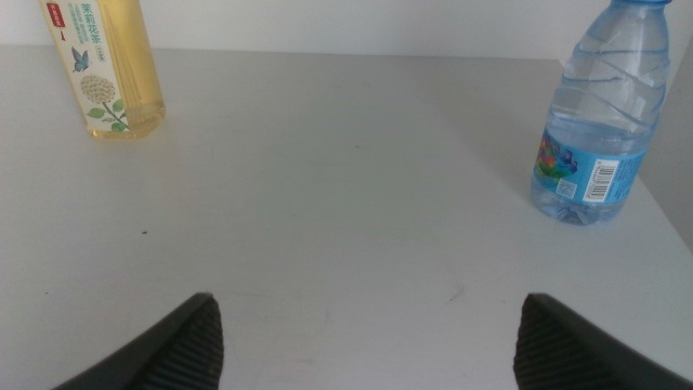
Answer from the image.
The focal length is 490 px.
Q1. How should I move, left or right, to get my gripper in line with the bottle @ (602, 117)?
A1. Confirmed: right.

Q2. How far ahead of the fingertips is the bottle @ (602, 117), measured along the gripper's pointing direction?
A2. About 195 mm, forward only.

